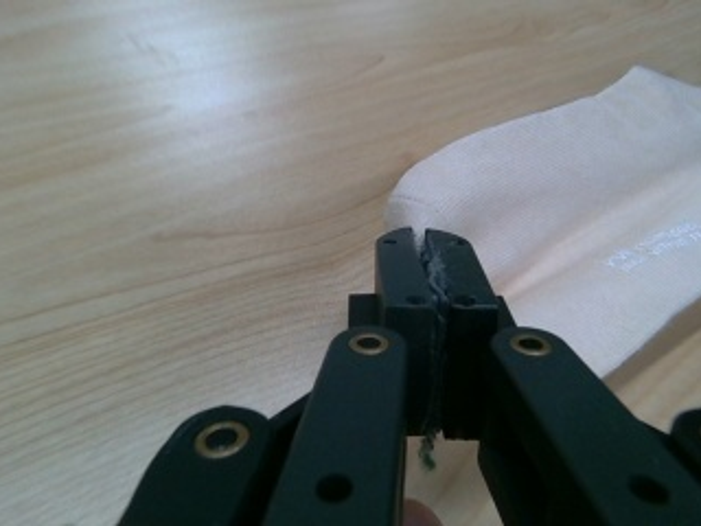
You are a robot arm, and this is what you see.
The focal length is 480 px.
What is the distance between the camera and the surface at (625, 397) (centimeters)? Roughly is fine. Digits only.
14
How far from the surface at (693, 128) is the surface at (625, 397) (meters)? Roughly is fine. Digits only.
0.10
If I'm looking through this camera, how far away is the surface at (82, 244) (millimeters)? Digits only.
147
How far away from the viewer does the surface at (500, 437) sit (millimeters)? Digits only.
74
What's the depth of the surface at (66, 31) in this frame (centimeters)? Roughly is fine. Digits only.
20
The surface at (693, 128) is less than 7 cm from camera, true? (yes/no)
no
